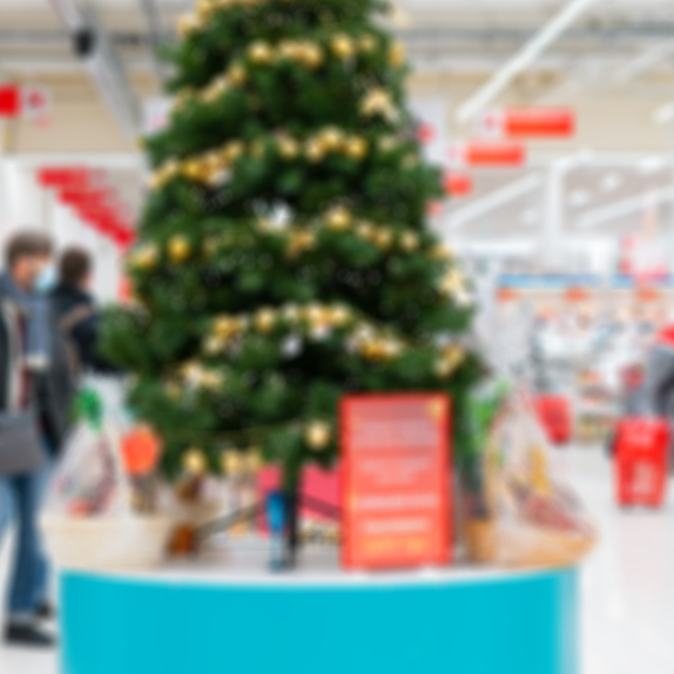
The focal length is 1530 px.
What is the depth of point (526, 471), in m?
3.285
